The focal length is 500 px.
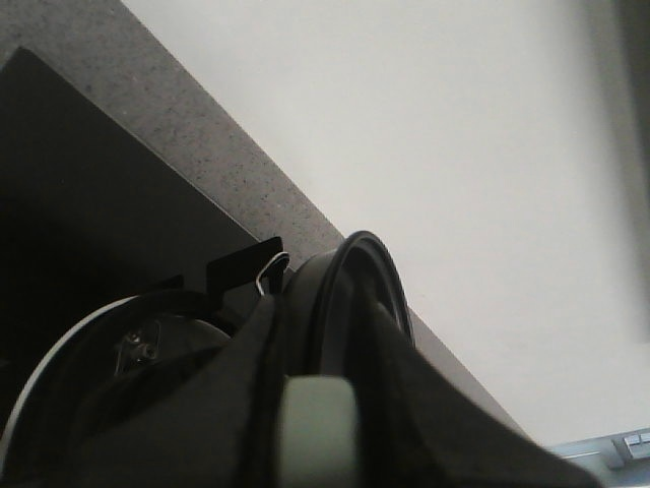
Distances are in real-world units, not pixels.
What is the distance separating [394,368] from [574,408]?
976mm

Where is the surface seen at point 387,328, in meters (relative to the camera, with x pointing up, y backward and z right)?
(-0.022, -0.103, 0.013)

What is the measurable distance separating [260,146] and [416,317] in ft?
1.124

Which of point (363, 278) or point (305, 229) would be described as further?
point (305, 229)

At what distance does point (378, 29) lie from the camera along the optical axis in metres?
0.342

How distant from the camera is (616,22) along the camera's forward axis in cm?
33.8

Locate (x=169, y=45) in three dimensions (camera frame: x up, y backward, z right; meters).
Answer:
(0.126, -0.358, -0.112)

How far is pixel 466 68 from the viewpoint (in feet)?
1.199

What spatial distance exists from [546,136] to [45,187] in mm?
367

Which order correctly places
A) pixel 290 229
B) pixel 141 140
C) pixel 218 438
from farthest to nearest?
1. pixel 290 229
2. pixel 141 140
3. pixel 218 438

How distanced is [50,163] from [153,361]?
0.108 meters

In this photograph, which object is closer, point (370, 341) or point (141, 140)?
point (370, 341)

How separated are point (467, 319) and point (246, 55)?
45.8 centimetres

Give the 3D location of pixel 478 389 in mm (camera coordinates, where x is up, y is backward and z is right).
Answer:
(-272, -809, 247)

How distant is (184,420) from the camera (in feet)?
0.221

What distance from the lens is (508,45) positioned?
13.81 inches

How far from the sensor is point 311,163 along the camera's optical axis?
441 mm

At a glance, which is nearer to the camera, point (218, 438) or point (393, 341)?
point (218, 438)

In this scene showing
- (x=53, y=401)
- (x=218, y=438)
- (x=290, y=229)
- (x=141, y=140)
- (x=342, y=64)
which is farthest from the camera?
(x=290, y=229)

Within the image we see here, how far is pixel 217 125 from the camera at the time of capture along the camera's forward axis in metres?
0.386

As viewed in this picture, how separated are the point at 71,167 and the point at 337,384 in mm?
216

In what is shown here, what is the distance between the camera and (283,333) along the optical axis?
0.352 ft

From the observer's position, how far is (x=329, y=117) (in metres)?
0.401
